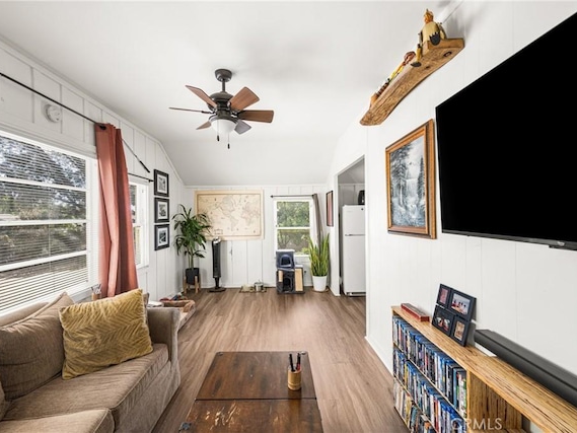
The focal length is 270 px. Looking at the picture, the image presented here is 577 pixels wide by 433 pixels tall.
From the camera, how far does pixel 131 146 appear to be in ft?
11.3

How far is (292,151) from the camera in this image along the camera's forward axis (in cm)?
474

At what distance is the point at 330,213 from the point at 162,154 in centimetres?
314

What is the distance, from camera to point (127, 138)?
3.36m

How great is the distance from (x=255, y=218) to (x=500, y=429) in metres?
4.61

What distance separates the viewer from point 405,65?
1.78 metres

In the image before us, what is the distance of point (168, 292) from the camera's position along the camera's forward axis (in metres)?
4.48

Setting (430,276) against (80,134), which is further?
(80,134)

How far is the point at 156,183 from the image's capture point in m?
4.12

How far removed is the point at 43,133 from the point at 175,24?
4.76 ft

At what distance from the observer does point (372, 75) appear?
242cm

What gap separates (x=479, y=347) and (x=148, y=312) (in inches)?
88.1

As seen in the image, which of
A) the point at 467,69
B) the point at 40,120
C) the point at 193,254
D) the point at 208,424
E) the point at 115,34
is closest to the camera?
the point at 208,424

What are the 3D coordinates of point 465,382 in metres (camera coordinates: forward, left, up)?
(1.27, -0.83, -0.78)

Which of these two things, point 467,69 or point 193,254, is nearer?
point 467,69

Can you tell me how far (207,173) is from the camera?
5117mm

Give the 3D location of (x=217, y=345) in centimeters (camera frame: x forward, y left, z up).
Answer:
(295, 80, -144)

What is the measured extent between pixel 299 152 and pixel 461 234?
364 cm

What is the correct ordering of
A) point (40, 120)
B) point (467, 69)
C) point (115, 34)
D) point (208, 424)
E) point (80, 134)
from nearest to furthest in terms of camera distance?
1. point (208, 424)
2. point (467, 69)
3. point (115, 34)
4. point (40, 120)
5. point (80, 134)

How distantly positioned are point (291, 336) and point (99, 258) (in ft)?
7.43

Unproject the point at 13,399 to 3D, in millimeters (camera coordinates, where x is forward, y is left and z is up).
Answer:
(1400, 1496, -992)

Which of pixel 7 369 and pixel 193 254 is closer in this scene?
pixel 7 369

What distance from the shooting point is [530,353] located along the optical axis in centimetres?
115
